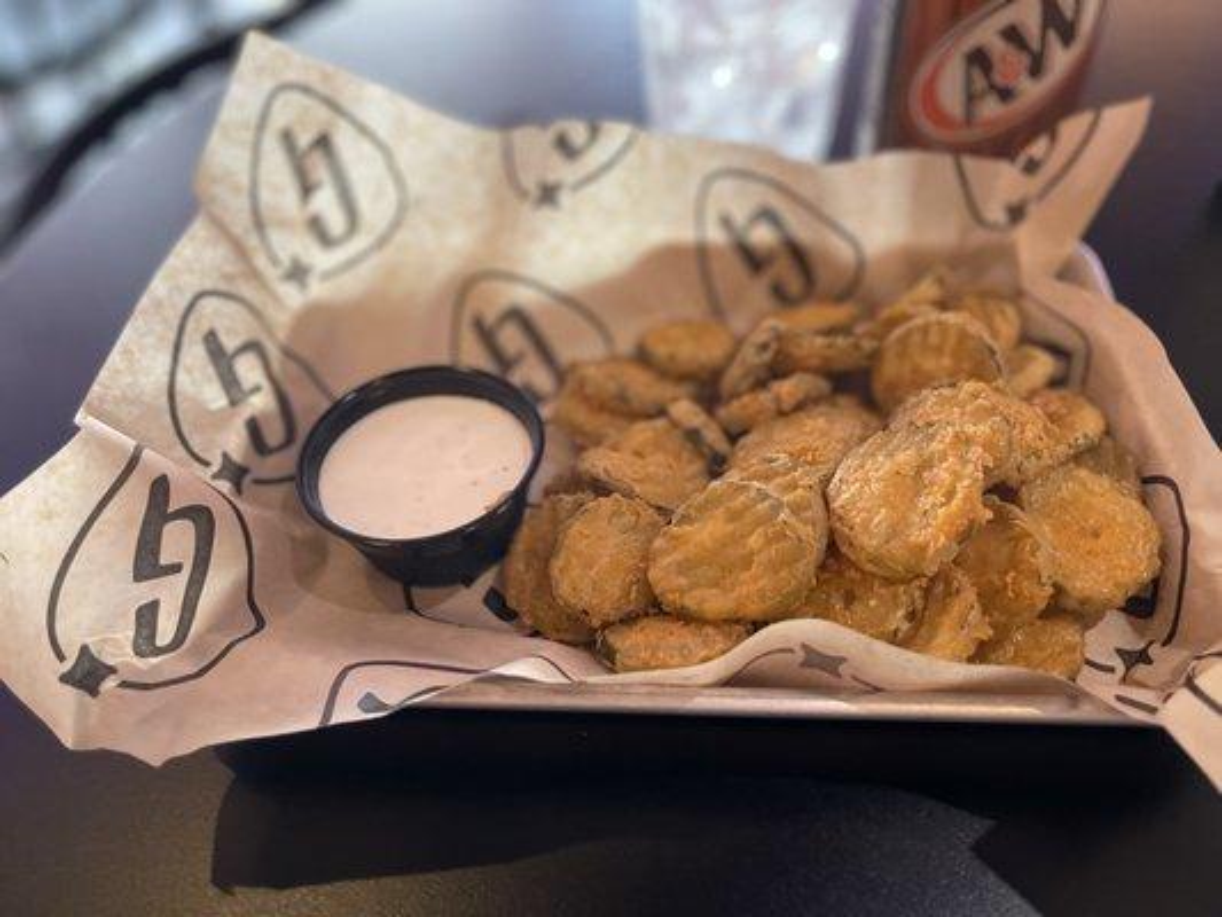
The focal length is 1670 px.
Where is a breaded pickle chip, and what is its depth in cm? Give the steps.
Location: (732, 555)
Edge pixels: (649, 567), (815, 546)
Span in the image = √((815 - 649)² + (567 - 546)²) = 167 px
Physical span ≈ 3.9 cm
Depth = focal length × physical span / span in the image = 1670 × 3.9 / 167 = 39.0 cm
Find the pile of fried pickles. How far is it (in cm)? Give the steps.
Location: (835, 489)
Edge pixels: (528, 512), (1138, 480)
Span in the image = √((1138 - 528)² + (512 - 480)²) = 611 px
Physical span ≈ 14.9 cm
Depth = focal length × physical span / span in the image = 1670 × 14.9 / 611 = 40.7 cm
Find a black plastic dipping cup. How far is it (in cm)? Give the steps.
Location: (439, 546)
Edge pixels: (377, 379), (473, 578)
Span in the image = √((473 - 377)² + (578 - 379)²) = 221 px
Physical span ≈ 5.8 cm
Depth = focal length × physical span / span in the image = 1670 × 5.8 / 221 = 43.8 cm
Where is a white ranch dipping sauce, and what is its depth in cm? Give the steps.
Location: (423, 466)
Edge pixels: (319, 494), (528, 436)
Span in the image = √((528 - 319)² + (494 - 436)²) = 217 px
Physical span ≈ 5.8 cm
Depth = focal length × physical span / span in the image = 1670 × 5.8 / 217 = 44.6 cm
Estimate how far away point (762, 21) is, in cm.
54.0
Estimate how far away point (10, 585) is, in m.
0.387
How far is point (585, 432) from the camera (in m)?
0.477
